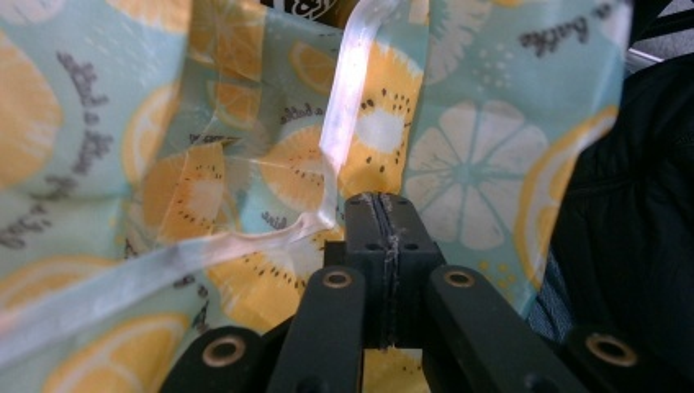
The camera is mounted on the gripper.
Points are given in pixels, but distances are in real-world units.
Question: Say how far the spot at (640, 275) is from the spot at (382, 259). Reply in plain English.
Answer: roughly 17.3 cm

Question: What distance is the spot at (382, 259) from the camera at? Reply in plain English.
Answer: 7.6 cm or so.

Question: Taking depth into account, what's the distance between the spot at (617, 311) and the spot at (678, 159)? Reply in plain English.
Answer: Roughly 8.3 cm.

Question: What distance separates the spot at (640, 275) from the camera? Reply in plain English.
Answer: It's 17.6 cm away.

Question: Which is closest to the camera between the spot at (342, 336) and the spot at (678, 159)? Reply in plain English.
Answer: It looks like the spot at (342, 336) is nearer.

